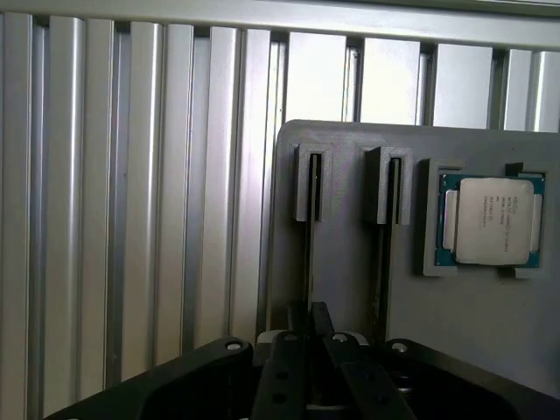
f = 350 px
Input: What's the grasp width for the square chip (millimetres)? No need to be exact. Reply in plain English.
Output: I'd put it at 51 millimetres.
Input: Camera-to-square chip range (millimetres)? No need to be exact. Reply in plain English.
Output: About 165 millimetres.
